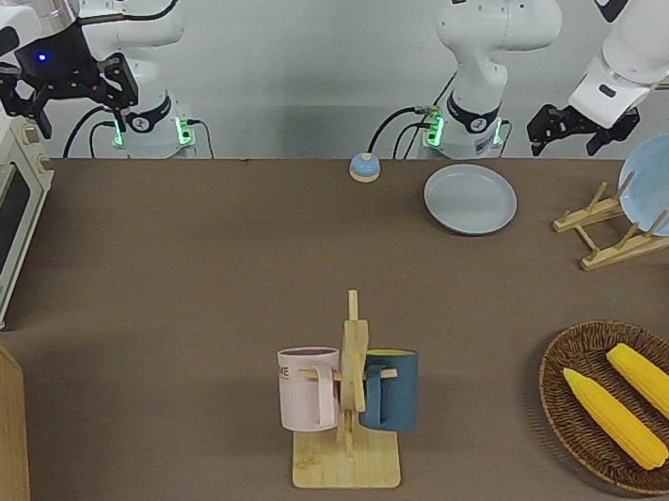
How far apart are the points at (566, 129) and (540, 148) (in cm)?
5.1
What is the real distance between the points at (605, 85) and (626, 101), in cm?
3.2
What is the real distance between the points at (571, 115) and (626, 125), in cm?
9.6
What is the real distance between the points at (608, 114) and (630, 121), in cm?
15.7
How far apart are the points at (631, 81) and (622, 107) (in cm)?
3.2
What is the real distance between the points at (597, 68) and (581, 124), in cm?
11.7
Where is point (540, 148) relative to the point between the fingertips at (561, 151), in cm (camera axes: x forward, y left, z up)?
-3.4, 4.6, -0.1
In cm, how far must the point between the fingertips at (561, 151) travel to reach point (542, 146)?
5.9
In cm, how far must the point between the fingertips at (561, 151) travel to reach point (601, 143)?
5.9
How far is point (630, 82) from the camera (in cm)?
71.3
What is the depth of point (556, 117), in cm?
83.3
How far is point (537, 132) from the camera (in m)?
0.851
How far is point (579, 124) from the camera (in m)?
0.836
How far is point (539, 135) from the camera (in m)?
0.859
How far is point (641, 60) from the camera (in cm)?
68.5
